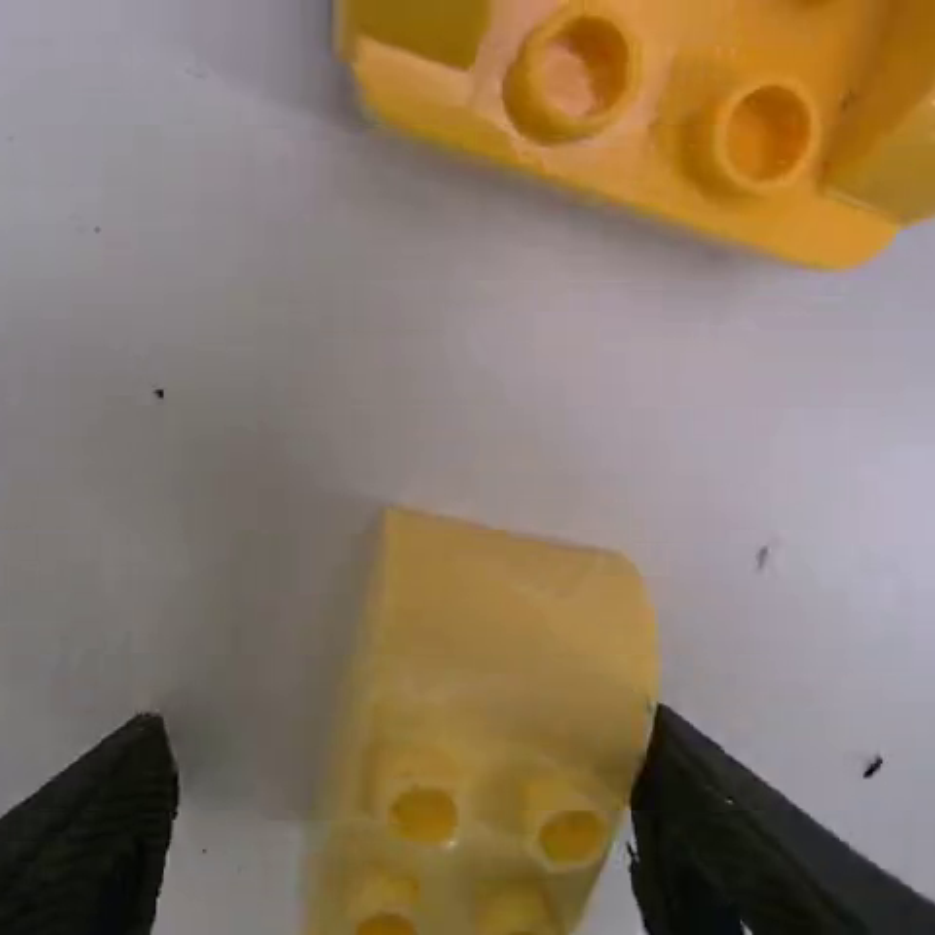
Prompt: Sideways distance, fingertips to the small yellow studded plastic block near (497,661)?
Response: right by 0.4 inches

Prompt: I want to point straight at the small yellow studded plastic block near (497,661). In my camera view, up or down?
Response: up

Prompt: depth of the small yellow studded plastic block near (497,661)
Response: 2.9 inches

